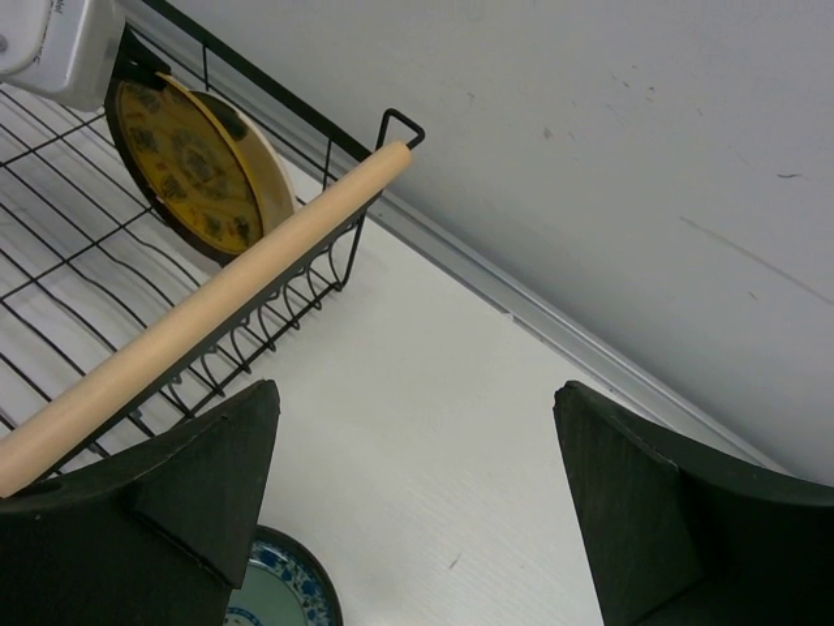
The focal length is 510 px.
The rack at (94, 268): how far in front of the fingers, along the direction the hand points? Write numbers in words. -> twenty-four centimetres
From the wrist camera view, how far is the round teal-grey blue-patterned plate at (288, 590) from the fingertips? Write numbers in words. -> twenty-seven centimetres
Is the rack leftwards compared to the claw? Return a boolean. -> true
